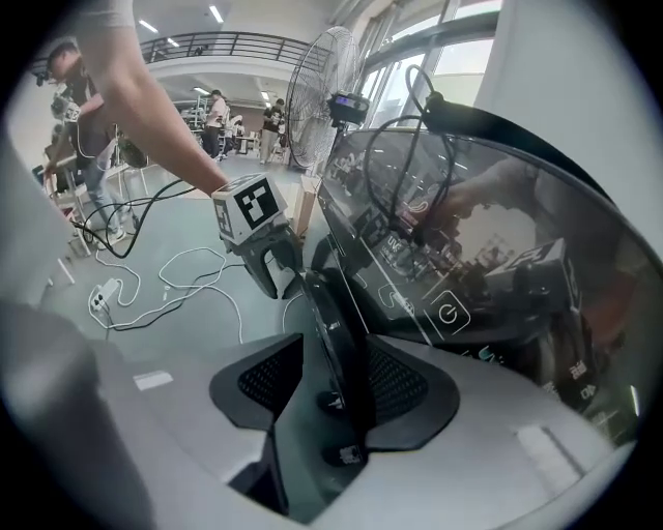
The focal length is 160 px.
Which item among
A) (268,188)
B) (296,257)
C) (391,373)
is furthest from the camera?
(296,257)

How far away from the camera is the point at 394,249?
10.6 cm

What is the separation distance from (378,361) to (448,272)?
6.0 centimetres

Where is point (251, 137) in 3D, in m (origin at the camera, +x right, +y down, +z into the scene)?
(-2.312, -3.459, 3.460)

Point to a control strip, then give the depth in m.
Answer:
[447, 310], 0.061 m

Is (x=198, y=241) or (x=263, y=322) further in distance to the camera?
(x=198, y=241)

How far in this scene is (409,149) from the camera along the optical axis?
0.283ft

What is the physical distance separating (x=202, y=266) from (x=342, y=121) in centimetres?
118.1

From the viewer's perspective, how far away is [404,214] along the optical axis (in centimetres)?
9.1

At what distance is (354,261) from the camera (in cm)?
12.9

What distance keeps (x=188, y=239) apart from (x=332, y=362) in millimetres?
1436

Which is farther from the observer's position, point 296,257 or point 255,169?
point 255,169

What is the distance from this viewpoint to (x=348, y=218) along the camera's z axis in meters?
0.14

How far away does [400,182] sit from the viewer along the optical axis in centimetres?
9.4

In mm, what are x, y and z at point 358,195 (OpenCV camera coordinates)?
(25, -63, 146)

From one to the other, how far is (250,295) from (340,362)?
902 millimetres

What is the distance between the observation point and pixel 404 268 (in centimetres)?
10.0

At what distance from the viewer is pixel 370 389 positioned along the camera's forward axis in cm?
8.0
